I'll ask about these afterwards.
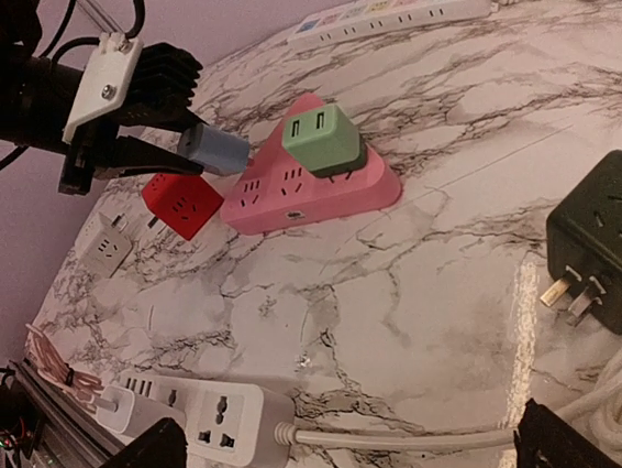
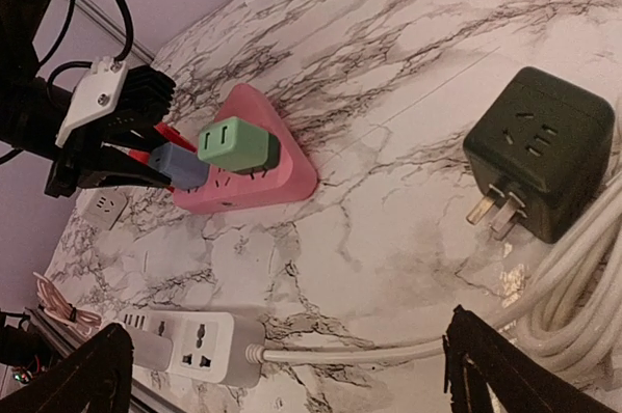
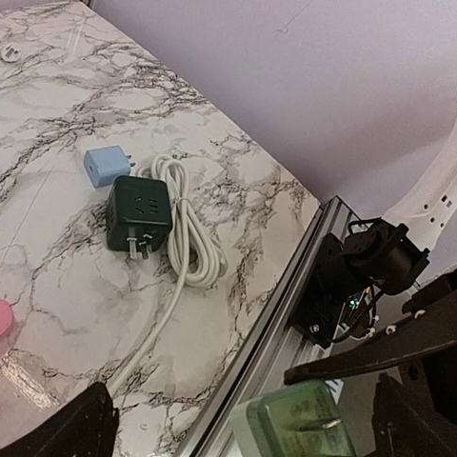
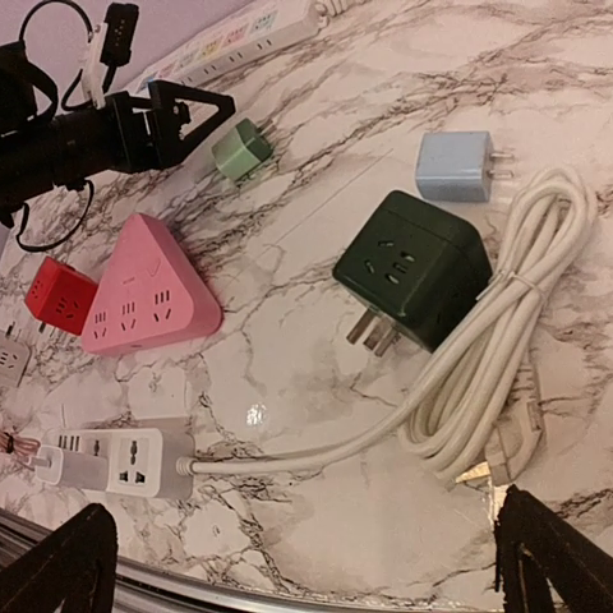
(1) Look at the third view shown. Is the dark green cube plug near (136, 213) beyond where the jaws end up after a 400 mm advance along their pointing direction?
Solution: No
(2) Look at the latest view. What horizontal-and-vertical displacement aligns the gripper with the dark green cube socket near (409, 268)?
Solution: Right 51 mm; up 17 mm
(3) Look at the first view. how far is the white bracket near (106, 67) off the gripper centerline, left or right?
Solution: Left 118 mm
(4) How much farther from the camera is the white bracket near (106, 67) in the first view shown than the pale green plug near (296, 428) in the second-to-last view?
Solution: 64 mm
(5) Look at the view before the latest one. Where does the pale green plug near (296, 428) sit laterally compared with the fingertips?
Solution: Right 16 mm
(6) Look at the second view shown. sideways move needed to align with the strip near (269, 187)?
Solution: Left 8 mm
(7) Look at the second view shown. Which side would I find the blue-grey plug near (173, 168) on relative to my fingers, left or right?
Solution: Left
